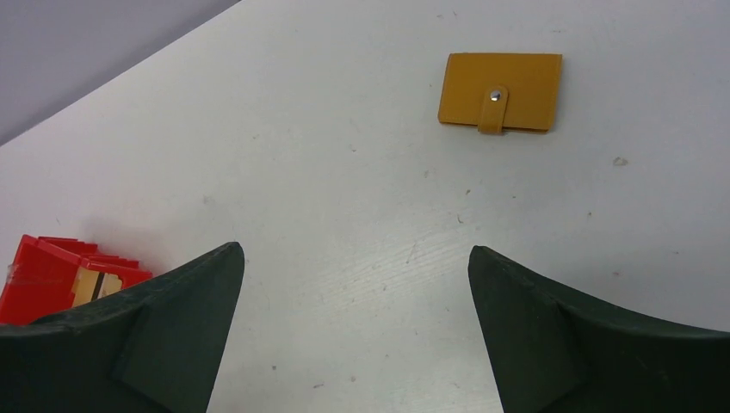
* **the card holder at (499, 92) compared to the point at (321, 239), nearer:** card holder at (499, 92)
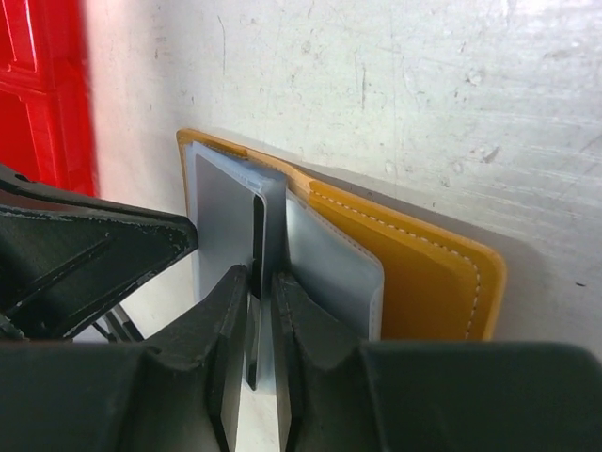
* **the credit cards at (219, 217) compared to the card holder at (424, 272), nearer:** card holder
